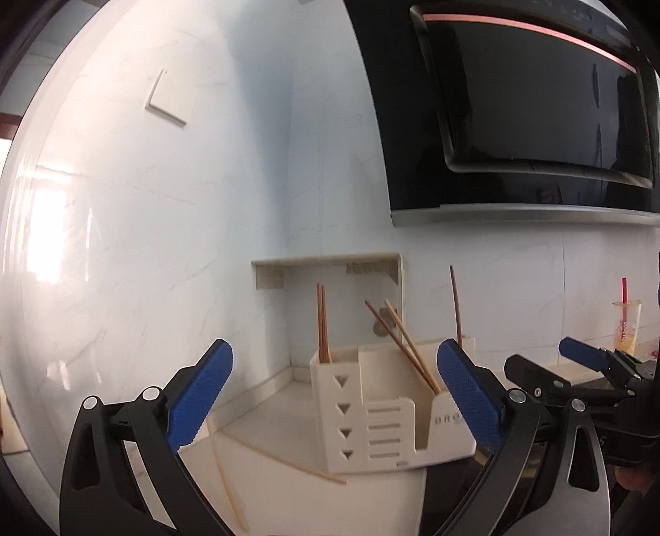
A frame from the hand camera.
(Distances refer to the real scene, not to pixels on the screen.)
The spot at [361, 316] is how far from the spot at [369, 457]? 34.0 centimeters.
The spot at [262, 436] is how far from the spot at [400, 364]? 26.1 centimeters.
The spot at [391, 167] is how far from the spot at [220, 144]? 32.4 centimeters.
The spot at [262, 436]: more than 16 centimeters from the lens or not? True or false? True.
